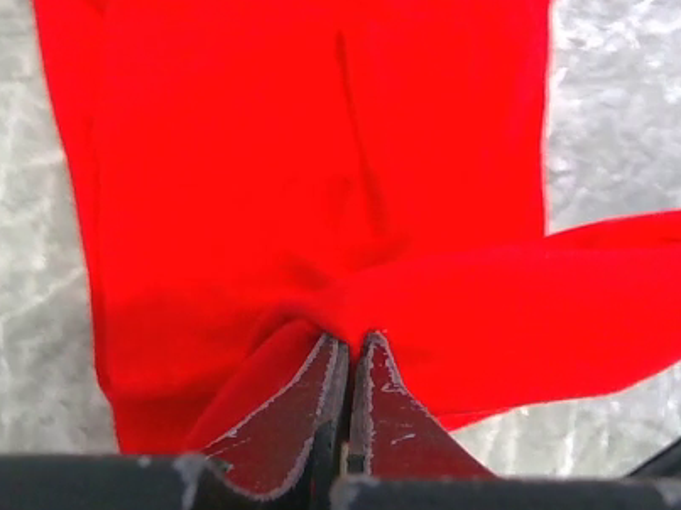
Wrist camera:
Give me the depth of the spot at (531, 152).
Answer: Roughly 36.4 centimetres from the viewpoint.
Give me the depth of the spot at (416, 320).
Answer: Roughly 15.8 centimetres from the viewpoint.
Give me the depth of the spot at (448, 58).
Answer: Roughly 33.4 centimetres from the viewpoint.
Give me the depth of the spot at (394, 372).
Answer: Roughly 11.5 centimetres from the viewpoint.
Give me the depth of the spot at (386, 22).
Answer: Roughly 31.5 centimetres from the viewpoint.
Give me the depth of the spot at (102, 191).
Answer: Roughly 24.1 centimetres from the viewpoint.
From where this photo was taken, how far away is the spot at (117, 188)?
Answer: It's 24.4 centimetres away.
what's the real distance the spot at (102, 191) to the spot at (448, 58)
Answer: 18.4 centimetres
